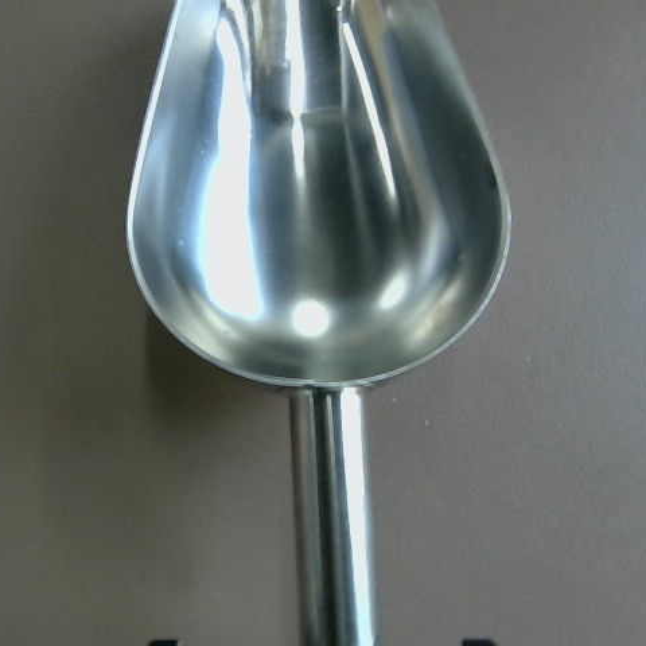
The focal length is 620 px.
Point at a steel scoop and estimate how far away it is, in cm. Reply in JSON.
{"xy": [319, 222], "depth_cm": 16.8}
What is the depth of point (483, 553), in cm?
18.4
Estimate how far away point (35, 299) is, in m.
0.201
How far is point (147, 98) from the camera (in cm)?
21.0
